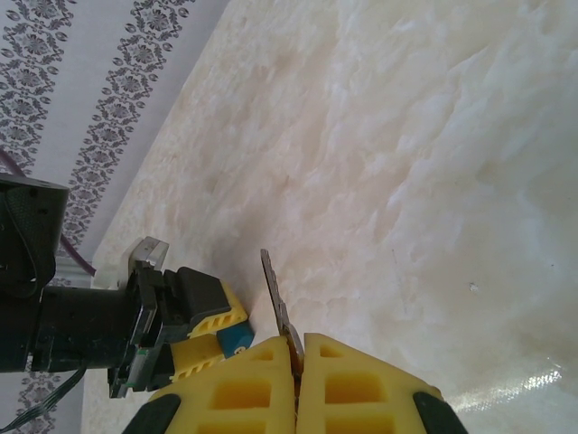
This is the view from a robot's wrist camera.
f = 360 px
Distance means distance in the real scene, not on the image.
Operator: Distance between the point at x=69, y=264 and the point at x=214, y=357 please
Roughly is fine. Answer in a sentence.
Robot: Between the point at x=69, y=264 and the point at x=214, y=357, the distance is 0.80 m.
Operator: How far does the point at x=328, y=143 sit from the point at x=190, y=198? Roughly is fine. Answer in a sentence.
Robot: The 3D distance between the point at x=190, y=198 and the point at x=328, y=143 comes to 0.26 m.
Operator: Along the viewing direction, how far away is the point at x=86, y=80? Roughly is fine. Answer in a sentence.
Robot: The estimated depth of the point at x=86, y=80 from the camera is 0.57 m.
